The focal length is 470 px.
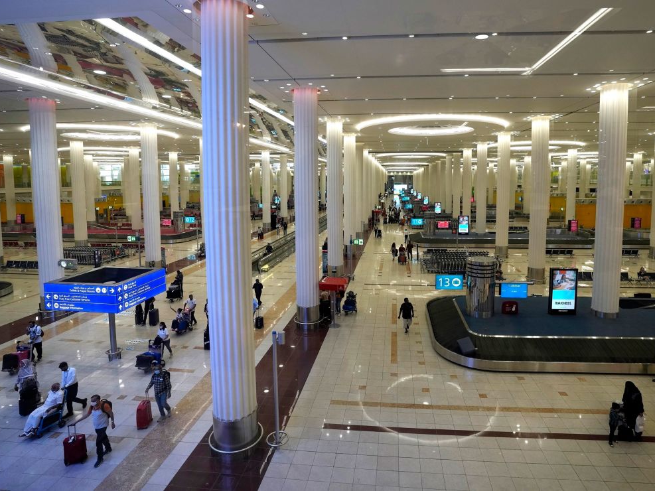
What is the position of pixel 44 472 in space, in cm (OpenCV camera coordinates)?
(-420, 337, 708)

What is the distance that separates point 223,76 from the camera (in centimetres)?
689

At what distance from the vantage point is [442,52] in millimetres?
9967

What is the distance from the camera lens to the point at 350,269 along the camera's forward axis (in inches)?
941

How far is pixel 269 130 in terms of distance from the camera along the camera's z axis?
29.7 meters

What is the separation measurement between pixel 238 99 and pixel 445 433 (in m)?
6.41

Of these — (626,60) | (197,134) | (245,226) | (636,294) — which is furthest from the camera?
(197,134)

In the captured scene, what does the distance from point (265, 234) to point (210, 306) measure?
113 feet

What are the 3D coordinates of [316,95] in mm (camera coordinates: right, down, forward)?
(-334, -4511, 14151)

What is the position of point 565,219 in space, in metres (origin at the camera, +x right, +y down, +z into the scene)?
(23.38, -2.51, 45.74)

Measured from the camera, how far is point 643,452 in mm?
7393

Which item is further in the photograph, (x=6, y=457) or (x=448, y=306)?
(x=448, y=306)

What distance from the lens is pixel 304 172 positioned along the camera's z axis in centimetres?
1394

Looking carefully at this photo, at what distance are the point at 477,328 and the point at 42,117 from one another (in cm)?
1576

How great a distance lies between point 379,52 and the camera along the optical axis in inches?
393

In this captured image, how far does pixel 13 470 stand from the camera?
714 cm

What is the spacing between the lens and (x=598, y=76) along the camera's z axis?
1227 cm

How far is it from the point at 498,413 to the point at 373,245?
2496cm

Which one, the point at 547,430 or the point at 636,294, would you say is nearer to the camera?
the point at 547,430

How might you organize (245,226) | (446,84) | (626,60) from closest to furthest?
(245,226)
(626,60)
(446,84)

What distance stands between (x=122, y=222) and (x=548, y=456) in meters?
51.5

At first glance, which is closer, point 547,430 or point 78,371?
point 547,430

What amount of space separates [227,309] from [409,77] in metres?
8.23
